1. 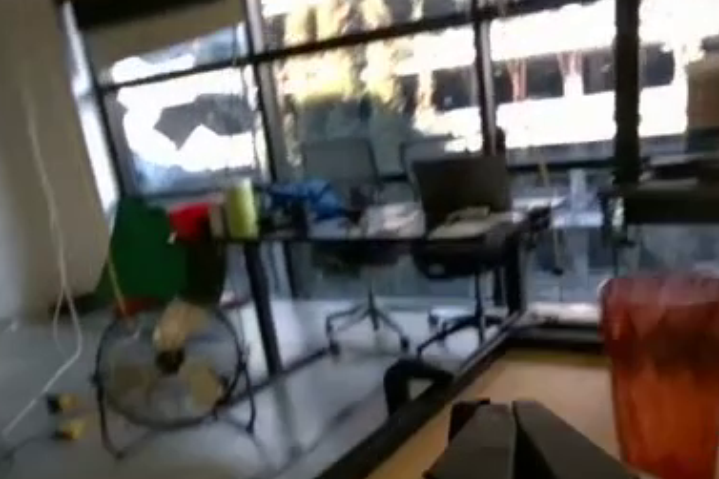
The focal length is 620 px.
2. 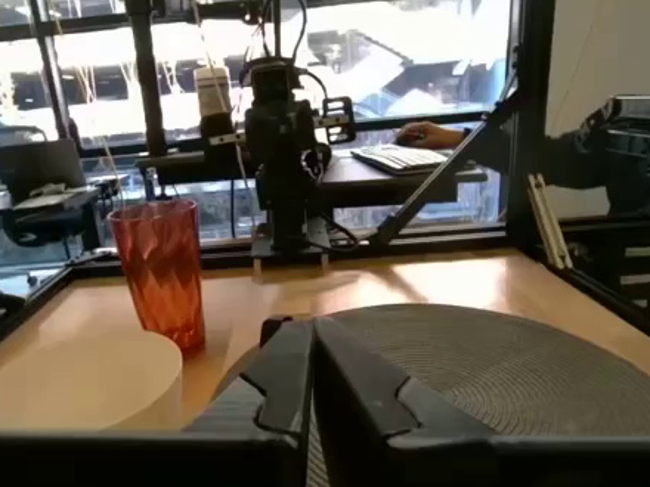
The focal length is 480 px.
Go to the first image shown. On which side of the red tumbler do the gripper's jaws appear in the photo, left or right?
left
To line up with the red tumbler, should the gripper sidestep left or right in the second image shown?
left
